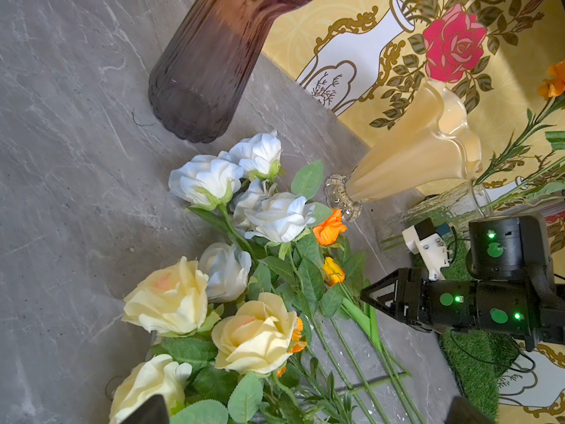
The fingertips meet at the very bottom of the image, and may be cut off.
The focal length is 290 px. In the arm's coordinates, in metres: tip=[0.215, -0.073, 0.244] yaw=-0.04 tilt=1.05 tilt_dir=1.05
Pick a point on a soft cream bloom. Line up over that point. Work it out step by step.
Soft cream bloom: pixel (165, 306)
Spot straight below the gripper: (140, 393)
Offset right in the picture ≈ -0.011 m (measured parallel to the ground, though from here the point appears right of the landing spot)
Offset up in the picture ≈ 0.061 m
Picture right, in the arm's axes = (cos(yaw), sin(yaw)) = (cos(-0.04), sin(-0.04)) = (0.999, -0.040)
Picture up, in the arm's axes = (-sin(yaw), cos(yaw)) = (0.040, 0.999)
Move = offset right * picture right + offset up * picture up = -0.011 * (0.999, -0.040) + 0.061 * (0.040, 0.999) = (-0.009, 0.061) m
New position = tip + move = (0.215, -0.073) + (-0.009, 0.061) = (0.206, -0.012) m
Distance to move = sqrt((-0.009)^2 + 0.061^2) = 0.062 m
Already lined up (within 0.02 m)? 0.062 >= 0.02, so no
